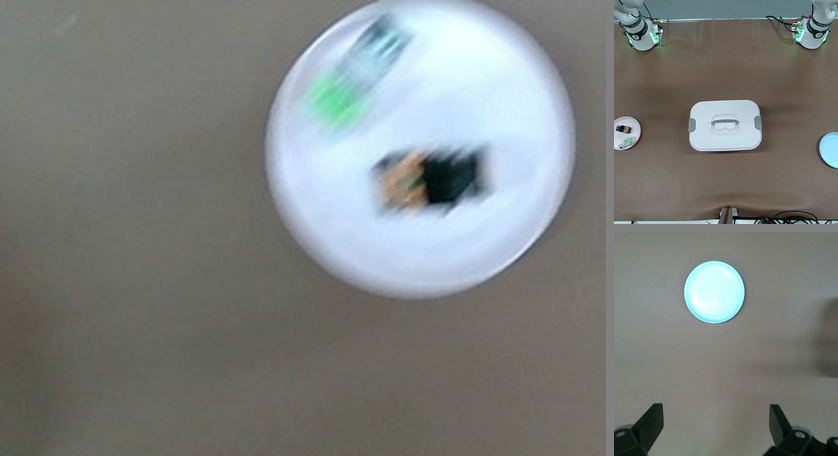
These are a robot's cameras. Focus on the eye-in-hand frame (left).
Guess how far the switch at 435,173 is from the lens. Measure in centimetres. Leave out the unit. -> 57.6
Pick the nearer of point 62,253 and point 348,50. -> point 348,50
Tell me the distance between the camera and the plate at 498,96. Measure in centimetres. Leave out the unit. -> 55.6
